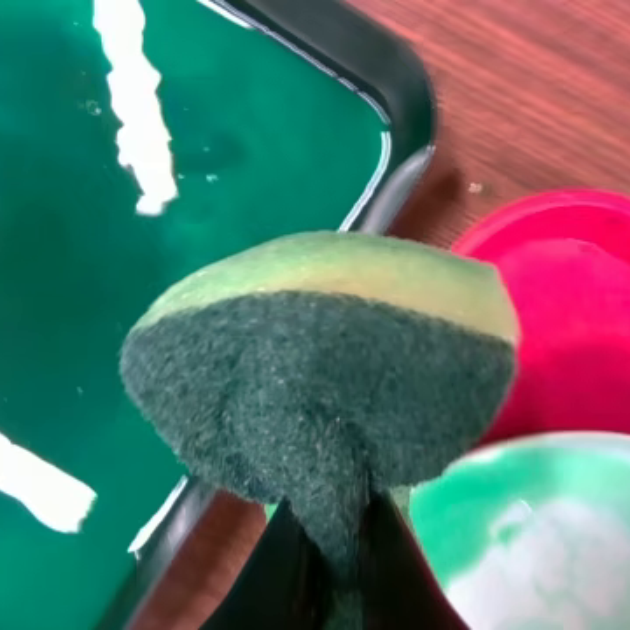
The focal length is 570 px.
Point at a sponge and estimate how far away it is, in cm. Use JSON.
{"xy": [317, 357], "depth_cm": 7.2}
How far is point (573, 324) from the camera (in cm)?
19.6
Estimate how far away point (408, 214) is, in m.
0.19
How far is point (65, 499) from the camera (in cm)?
20.2
